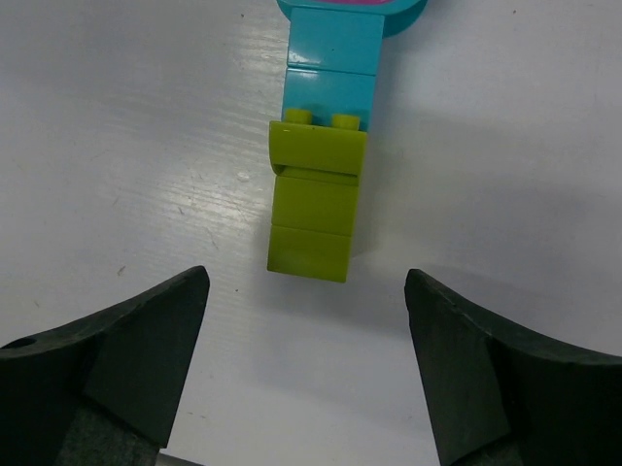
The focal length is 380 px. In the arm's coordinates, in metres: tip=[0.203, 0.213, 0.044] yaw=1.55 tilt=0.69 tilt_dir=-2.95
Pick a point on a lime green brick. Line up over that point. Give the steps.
Lime green brick: at (301, 252)
Where the gripper would land: (305, 277)
Error right in the image ~ -0.001 m
Error up in the image ~ 0.011 m
Image right, in the arm's axes = (cos(yaw), sin(yaw)) = (cos(1.55), sin(1.55)) = (0.021, 1.000)
Image up, in the arm's axes = (-sin(yaw), cos(yaw)) = (-1.000, 0.021)
Move = error right * image right + error up * image up = -0.001 * (0.021, 1.000) + 0.011 * (-1.000, 0.021) = (-0.011, -0.001) m
Target = tip + move = (0.203, 0.213) + (-0.011, -0.001) = (0.192, 0.212) m
Length of the move = sqrt((-0.011)**2 + (-0.001)**2) = 0.011 m
Lined up to begin with (within 0.02 m)? 0.011 < 0.02, so yes
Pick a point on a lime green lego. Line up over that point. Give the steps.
Lime green lego: at (316, 160)
Where the gripper would land: (305, 277)
Error right in the image ~ 0.006 m
Error up in the image ~ 0.046 m
Image right, in the arm's axes = (cos(yaw), sin(yaw)) = (cos(1.55), sin(1.55)) = (0.021, 1.000)
Image up, in the arm's axes = (-sin(yaw), cos(yaw)) = (-1.000, 0.021)
Move = error right * image right + error up * image up = 0.006 * (0.021, 1.000) + 0.046 * (-1.000, 0.021) = (-0.046, 0.007) m
Target = tip + move = (0.203, 0.213) + (-0.046, 0.007) = (0.157, 0.220) m
Length of the move = sqrt((-0.046)**2 + 0.007**2) = 0.047 m
Lined up to begin with (within 0.02 m)? 0.047 >= 0.02, so no
